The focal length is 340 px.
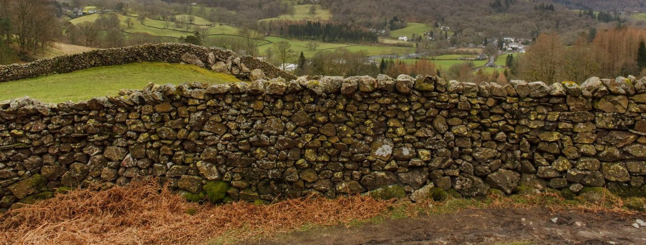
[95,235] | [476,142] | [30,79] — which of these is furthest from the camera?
[30,79]

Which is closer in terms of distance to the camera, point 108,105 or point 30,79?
point 108,105

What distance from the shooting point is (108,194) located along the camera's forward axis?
6.85m

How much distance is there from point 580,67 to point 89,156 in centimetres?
4256

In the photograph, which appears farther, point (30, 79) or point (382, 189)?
point (30, 79)

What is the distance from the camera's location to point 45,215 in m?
6.53

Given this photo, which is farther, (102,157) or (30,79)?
(30,79)

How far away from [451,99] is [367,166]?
2209mm

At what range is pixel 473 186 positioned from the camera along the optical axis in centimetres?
717

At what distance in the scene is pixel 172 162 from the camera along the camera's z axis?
7.24m

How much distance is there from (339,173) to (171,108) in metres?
3.77

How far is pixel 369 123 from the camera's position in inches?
279

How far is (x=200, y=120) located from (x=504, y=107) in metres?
6.26

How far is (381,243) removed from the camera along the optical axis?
18.6ft

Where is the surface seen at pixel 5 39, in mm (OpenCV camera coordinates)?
(-31975, -8379, 34594)

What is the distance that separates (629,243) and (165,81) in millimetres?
17779

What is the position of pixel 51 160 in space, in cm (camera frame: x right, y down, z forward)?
(-563, 78, 711)

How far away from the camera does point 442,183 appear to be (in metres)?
7.16

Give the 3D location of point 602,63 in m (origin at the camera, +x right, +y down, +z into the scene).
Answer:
(34.49, -7.28, 42.38)

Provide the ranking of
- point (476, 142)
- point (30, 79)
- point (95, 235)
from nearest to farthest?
point (95, 235) < point (476, 142) < point (30, 79)

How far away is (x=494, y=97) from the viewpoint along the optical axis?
7.05 meters

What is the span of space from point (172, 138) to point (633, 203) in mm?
9325

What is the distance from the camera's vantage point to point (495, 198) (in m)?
7.05
